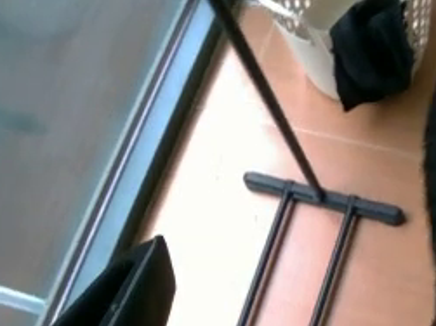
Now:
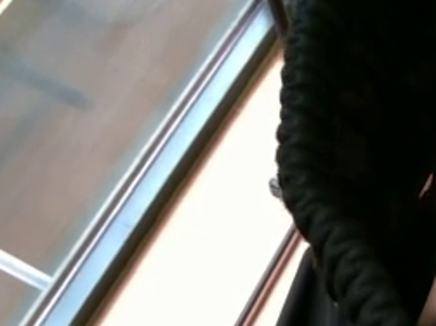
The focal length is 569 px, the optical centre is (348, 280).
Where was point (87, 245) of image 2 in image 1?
[78, 263]
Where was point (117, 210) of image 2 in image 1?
[101, 223]
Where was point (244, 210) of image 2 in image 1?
[230, 202]
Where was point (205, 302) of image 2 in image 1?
[208, 303]
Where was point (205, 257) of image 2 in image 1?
[200, 256]
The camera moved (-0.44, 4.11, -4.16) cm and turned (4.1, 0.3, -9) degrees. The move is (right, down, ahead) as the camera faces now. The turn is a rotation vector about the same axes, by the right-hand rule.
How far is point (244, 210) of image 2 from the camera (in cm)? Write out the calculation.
Same point in image 1: (230, 202)
Lens distortion: small
Without the rotation = (230, 202) rotated by (-4.1, -0.3, 9) degrees = (238, 225)
Shift in y = 225 - 210 = 15 px
Pixels from centre = 225 - 280 = -55 px
Depth = (focal length * move down - pixels from centre * move ahead) / shift = (569 * 4.11 - (-55) * (-4.16)) / 15 = (2338.59 - 228.8) / 15 = 2109.79 / 15 = 140.7 cm
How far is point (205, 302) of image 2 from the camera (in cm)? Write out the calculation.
Same point in image 1: (208, 303)
Lens distortion: small
Without the rotation = (208, 303) rotated by (-4.1, -0.3, 9) degrees = (199, 321)
Shift in y = 321 - 302 = 19 px
Pixels from centre = 321 - 280 = 41 px
Depth = (focal length * move down - pixels from centre * move ahead) / shift = (569 * 4.11 - 41 * (-4.16)) / 19 = (2338.59 - (-170.56)) / 19 = 2509.15 / 19 = 132.1 cm
